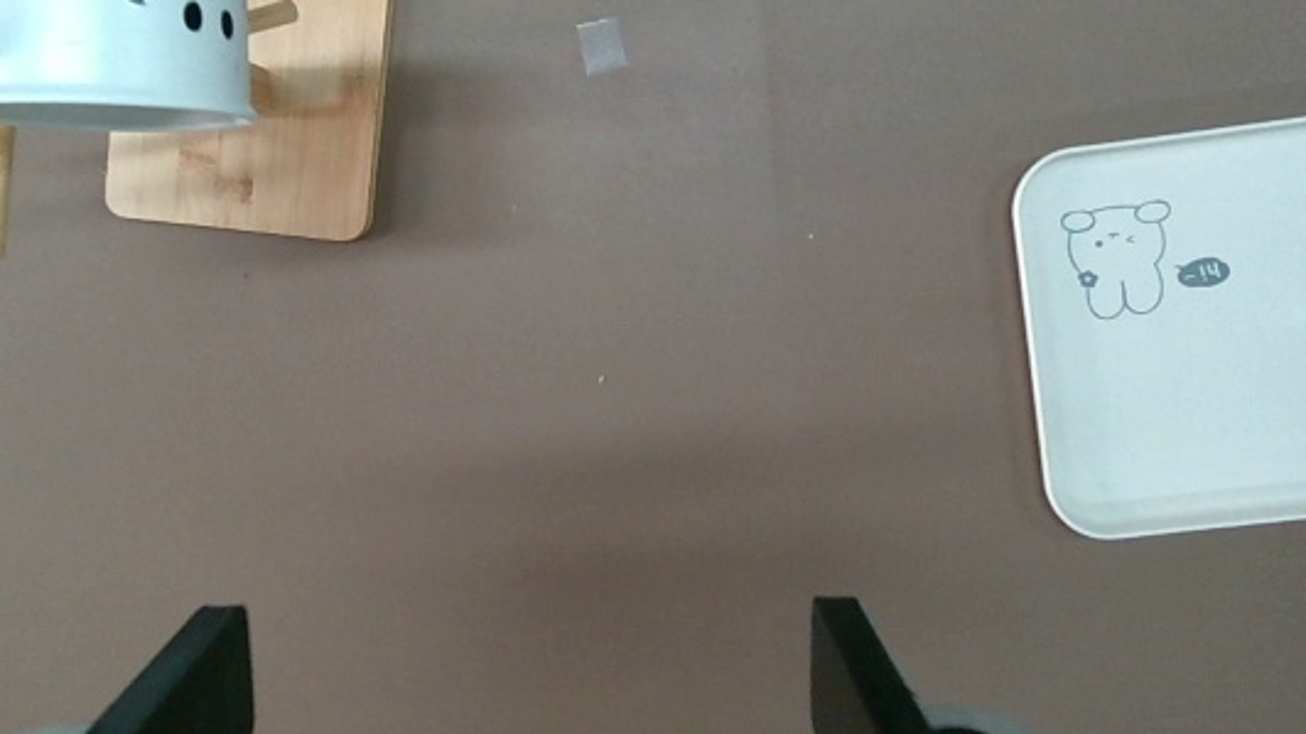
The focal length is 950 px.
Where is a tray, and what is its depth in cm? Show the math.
Location: (1196, 266)
Opposite edges: (1190, 133), (1230, 524)
Span in the image = √((1230 - 1190)² + (524 - 133)²) = 393 px
Actual span ≈ 22.0 cm
Distance = focal length × actual span / span in the image = 950 × 22.0 / 393 = 53.2 cm
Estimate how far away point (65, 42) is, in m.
0.256
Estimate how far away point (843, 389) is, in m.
0.544
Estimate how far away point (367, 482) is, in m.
0.566
